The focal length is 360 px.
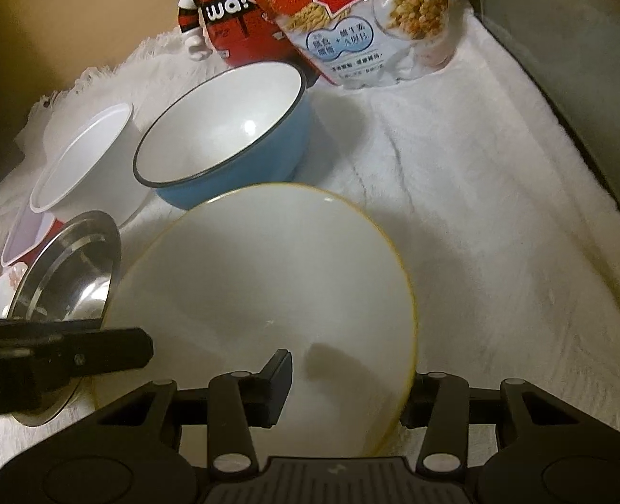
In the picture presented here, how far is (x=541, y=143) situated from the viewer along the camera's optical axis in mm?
202

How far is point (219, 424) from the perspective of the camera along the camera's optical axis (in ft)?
0.221

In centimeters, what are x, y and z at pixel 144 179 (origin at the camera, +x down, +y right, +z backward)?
(-5.1, -11.4, -22.3)

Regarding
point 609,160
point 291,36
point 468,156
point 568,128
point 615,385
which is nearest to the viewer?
point 615,385

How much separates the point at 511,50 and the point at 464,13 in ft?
0.352

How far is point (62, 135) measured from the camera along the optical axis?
438mm

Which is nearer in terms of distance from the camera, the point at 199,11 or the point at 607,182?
the point at 607,182

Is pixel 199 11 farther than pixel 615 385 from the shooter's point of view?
Yes

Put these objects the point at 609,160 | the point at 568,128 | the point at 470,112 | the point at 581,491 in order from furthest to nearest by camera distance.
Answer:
the point at 470,112, the point at 568,128, the point at 609,160, the point at 581,491

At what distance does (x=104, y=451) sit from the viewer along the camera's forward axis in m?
0.051

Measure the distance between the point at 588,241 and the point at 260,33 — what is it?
320 millimetres

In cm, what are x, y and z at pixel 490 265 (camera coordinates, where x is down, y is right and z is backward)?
(0.6, 10.1, -18.2)

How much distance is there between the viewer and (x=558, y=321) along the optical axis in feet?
0.481

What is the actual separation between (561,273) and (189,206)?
0.229 m

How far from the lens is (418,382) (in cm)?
9.0

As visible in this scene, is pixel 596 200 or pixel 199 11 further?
pixel 199 11

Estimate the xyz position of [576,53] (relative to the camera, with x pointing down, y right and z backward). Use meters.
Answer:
(-0.126, 0.158, -0.146)

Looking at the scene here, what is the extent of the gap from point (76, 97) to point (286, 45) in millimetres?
372

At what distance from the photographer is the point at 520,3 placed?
197mm

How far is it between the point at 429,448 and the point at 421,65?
33.3cm

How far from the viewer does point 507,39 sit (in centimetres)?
24.1

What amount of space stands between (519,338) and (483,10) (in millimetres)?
332

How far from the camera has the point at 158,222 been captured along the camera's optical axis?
31.0 cm
